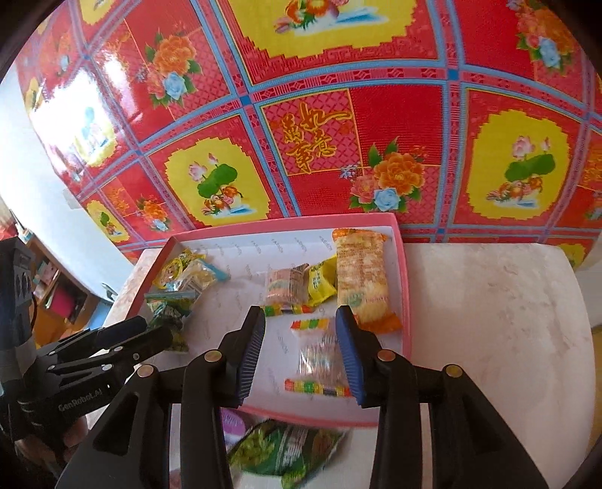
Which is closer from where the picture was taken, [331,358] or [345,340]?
[345,340]

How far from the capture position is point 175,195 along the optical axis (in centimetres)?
24.1

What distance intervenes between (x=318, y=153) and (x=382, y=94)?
7.0 centimetres

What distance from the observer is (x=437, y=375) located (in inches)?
2.53

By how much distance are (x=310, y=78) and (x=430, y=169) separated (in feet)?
0.37

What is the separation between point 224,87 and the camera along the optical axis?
5.33 inches

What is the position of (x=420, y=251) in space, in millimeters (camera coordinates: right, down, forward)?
(116, -1, 202)

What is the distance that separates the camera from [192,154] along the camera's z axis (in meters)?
0.19

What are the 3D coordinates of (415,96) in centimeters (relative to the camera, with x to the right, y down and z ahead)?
(7.6, -10.3, 11.3)

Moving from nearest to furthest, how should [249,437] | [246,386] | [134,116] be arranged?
[246,386] → [249,437] → [134,116]

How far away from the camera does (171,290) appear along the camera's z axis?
0.741ft

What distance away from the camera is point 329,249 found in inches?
9.06

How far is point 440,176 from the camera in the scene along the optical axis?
0.509 feet

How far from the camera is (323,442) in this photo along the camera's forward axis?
11.1cm

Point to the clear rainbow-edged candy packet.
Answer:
(320,357)

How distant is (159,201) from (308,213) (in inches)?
7.53

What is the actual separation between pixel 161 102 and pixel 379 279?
0.791ft

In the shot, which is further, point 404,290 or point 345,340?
point 404,290
